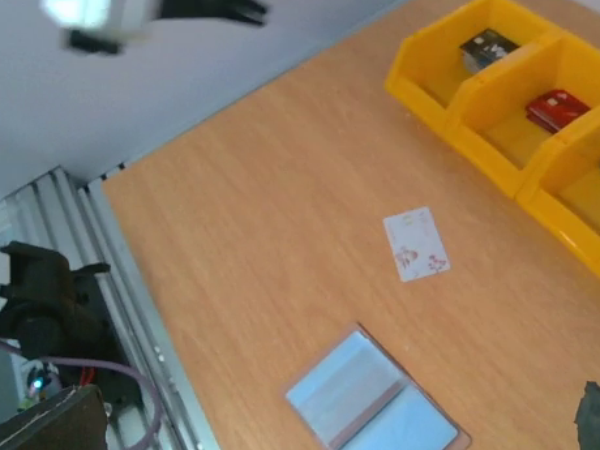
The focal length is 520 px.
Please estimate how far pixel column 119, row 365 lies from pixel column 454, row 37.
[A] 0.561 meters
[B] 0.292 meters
A
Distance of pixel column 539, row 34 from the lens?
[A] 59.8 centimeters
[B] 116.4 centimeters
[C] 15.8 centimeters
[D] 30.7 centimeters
A
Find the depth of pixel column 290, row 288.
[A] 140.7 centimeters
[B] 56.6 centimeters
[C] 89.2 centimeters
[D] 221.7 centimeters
B
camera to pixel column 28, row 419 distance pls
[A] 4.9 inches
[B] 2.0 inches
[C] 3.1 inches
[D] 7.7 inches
C
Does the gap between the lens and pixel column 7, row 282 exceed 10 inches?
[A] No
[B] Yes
B
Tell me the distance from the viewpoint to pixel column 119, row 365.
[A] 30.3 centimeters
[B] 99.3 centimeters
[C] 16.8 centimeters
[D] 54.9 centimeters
D
